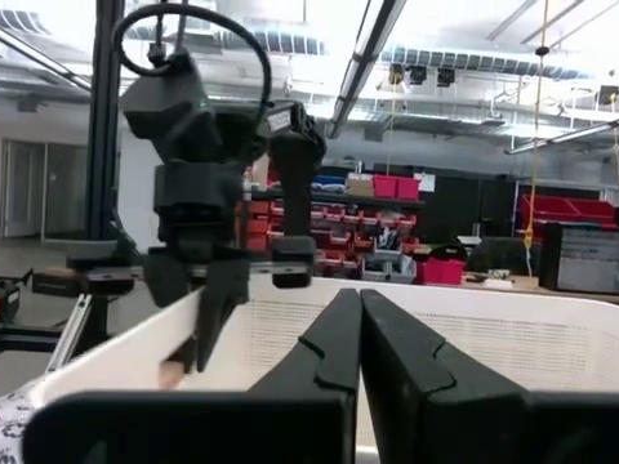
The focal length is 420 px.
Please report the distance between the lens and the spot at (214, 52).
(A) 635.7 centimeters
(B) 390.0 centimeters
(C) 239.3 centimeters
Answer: (B) 390.0 centimeters
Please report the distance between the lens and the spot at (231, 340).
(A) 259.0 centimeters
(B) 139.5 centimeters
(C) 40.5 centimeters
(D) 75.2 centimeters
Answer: (C) 40.5 centimeters
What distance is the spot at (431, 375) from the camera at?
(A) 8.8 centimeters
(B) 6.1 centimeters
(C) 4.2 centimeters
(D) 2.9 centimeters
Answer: (B) 6.1 centimeters
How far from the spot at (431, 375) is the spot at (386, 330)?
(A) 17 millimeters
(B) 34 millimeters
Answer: (A) 17 millimeters
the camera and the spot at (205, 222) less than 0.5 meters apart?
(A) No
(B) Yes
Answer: (B) Yes
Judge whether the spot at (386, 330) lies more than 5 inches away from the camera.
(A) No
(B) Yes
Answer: (A) No
